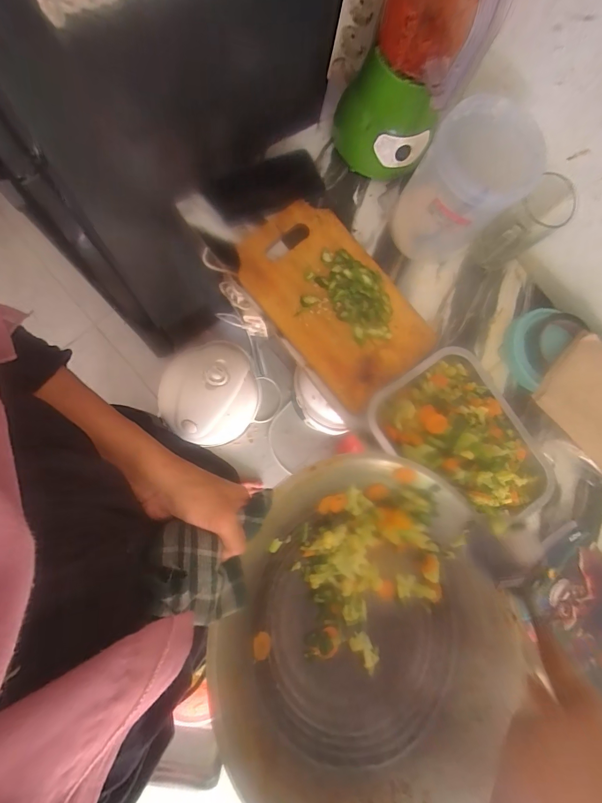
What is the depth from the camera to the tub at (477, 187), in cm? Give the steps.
Opposite edges: (522, 108), (405, 256)
True size parallel to the image plane ~ 25.8 cm
Size in pixels = sqrt((522 - 405)**2 + (256 - 108)**2) = 189 px
Focal length ~ 370 px
Depth = focal length * true size / size in pixels = 370 * 25.8 / 189 = 50.5 cm
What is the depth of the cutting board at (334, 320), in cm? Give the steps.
Opposite edges: (262, 222), (396, 378)
True size parallel to the image plane ~ 29.3 cm
Size in pixels = sqrt((396 - 262)**2 + (378 - 222)**2) = 206 px
Depth = focal length * true size / size in pixels = 370 * 29.3 / 206 = 52.6 cm
